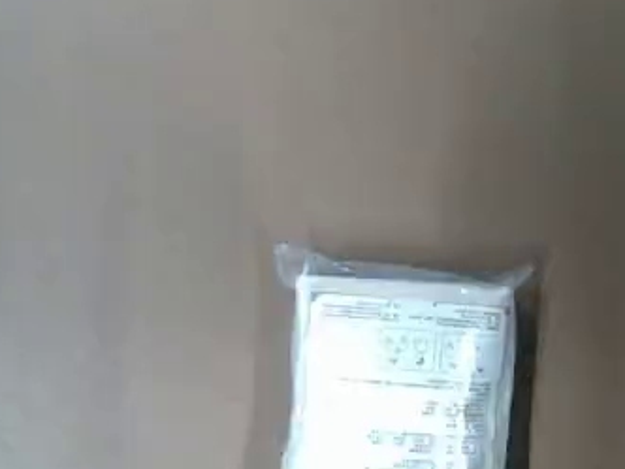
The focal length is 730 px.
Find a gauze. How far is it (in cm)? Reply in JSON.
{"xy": [400, 420], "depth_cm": 25.6}
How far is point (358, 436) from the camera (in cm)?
25.9
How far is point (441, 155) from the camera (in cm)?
26.9
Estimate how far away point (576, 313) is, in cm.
26.7
